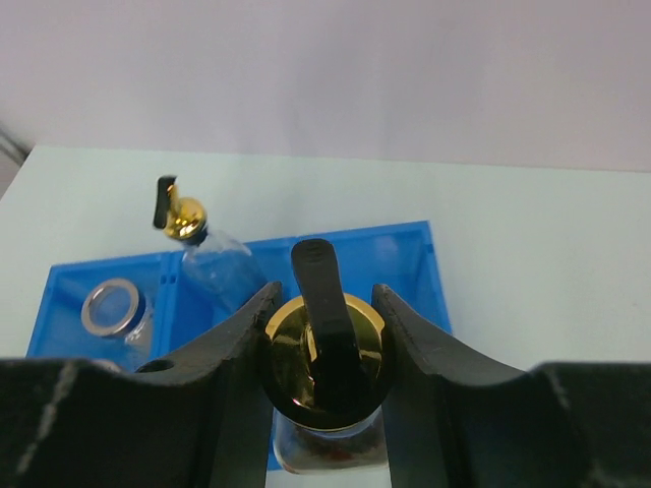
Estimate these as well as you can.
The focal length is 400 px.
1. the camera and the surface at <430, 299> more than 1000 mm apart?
no
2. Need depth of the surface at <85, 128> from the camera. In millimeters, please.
682 mm
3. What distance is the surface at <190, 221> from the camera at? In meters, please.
0.300 m
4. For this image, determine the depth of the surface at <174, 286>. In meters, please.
0.448 m
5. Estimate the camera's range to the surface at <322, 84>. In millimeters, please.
533 mm
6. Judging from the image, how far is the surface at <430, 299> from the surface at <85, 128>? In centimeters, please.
64.3 cm
